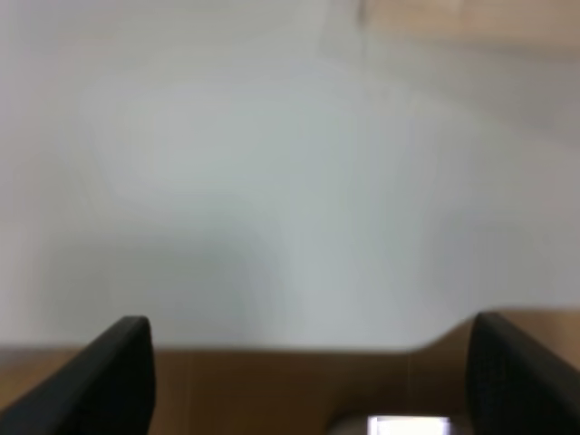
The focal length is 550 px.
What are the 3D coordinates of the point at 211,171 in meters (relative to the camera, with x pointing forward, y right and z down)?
(0.319, -0.048, -0.029)

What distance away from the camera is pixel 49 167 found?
12.55 inches

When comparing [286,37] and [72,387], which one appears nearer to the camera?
[72,387]

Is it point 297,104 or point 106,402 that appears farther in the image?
point 297,104

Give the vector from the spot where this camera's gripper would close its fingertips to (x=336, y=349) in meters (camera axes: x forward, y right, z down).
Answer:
(0.189, 0.020, 0.043)

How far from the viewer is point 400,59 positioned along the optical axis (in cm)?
32.3

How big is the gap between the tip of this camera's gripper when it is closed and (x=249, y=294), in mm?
193

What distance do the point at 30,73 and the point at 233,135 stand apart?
122 mm

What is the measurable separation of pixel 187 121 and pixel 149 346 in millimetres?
220

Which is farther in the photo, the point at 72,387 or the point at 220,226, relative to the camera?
the point at 220,226

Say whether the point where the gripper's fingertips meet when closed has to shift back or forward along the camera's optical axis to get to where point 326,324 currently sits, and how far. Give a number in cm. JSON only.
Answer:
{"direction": "forward", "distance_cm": 19.0}

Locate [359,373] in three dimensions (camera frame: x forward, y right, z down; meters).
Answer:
(0.312, 0.036, 0.086)

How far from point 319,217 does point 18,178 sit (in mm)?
174

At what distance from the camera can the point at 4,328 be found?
31.2cm

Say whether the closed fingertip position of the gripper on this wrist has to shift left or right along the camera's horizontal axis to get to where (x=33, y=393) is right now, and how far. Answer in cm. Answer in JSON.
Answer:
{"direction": "left", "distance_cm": 4.6}

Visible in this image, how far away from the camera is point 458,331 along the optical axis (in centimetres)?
31.4

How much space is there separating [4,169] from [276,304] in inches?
6.87

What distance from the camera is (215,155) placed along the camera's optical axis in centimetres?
32.0

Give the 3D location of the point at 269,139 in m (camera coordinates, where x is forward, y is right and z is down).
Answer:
(0.320, -0.015, -0.048)

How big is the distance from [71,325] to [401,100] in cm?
22.9

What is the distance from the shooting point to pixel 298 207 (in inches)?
12.51

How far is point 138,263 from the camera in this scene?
315 mm

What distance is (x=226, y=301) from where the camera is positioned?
31.4cm

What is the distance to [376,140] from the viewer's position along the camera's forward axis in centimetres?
32.1

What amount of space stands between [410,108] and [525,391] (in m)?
0.246
